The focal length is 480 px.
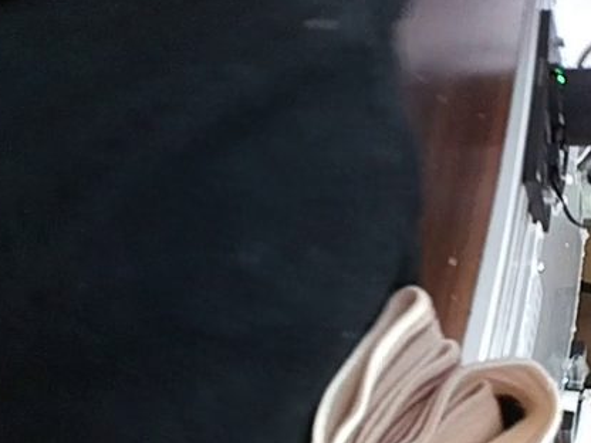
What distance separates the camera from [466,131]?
0.580 ft

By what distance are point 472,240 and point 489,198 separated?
1.30 inches

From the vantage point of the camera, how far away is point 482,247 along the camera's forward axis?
19.7cm

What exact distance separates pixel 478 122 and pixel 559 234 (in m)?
0.275

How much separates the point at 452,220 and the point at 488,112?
7.1 cm

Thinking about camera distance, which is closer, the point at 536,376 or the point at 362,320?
the point at 362,320

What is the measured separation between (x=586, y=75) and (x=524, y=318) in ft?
0.620

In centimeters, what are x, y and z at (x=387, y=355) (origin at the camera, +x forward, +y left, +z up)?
(10.4, -2.1, -3.0)

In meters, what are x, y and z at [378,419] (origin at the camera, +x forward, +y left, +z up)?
(0.096, -0.018, -0.043)

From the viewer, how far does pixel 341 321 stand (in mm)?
96

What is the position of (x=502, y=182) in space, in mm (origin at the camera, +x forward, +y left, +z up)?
(226, -104, 22)

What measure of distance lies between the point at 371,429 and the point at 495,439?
0.048 meters

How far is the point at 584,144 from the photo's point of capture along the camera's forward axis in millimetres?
296

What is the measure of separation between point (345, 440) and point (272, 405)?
2.1 centimetres

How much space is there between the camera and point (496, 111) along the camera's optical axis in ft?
0.711

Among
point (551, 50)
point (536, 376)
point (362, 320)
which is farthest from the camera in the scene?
point (551, 50)

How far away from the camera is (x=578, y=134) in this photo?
0.974 feet

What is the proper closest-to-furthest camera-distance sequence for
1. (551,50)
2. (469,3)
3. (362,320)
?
(362,320)
(469,3)
(551,50)

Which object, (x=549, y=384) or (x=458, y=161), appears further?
(x=458, y=161)

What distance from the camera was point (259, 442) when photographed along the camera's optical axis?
0.076m

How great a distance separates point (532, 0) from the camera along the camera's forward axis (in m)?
0.329

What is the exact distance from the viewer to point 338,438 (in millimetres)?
88

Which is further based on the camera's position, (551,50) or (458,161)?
(551,50)
